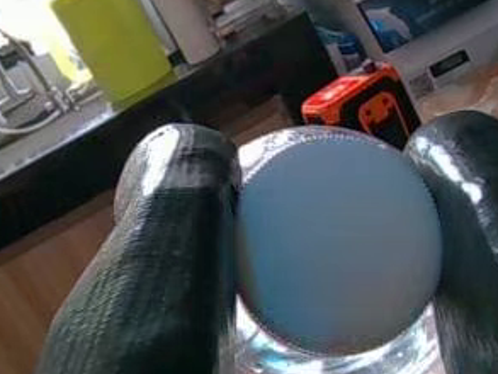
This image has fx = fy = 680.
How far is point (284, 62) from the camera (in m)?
1.03
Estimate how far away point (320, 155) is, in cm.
9.0
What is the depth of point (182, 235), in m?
0.07
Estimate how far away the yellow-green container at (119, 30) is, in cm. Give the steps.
Real span ≈ 12.1 cm
Edge pixels: (78, 51), (147, 17)
Apparent span = √((147 − 78)² + (51 − 17)²) = 77 px
Distance from the camera = focal length × real span / apparent span = 680 × 12.1 / 77 = 106.9 cm
